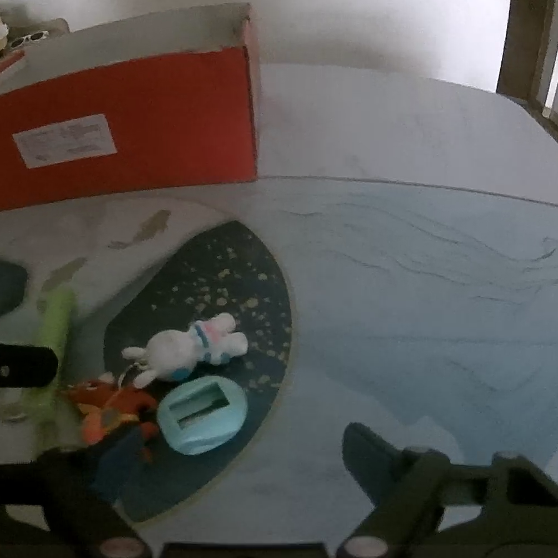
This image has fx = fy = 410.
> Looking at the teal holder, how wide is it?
3.8 cm
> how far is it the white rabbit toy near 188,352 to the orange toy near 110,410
4.3 cm
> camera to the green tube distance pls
20.2 cm
